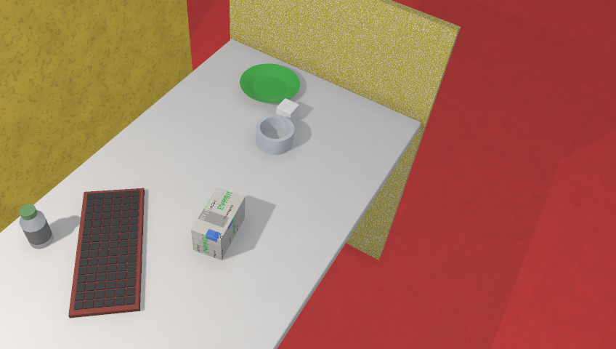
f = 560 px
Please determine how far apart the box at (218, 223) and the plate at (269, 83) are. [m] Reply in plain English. 0.55 meters
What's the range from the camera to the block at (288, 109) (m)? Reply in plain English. The camera is 1.43 meters from the block at (288, 109).
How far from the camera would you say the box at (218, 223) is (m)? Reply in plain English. It's about 1.15 meters away.
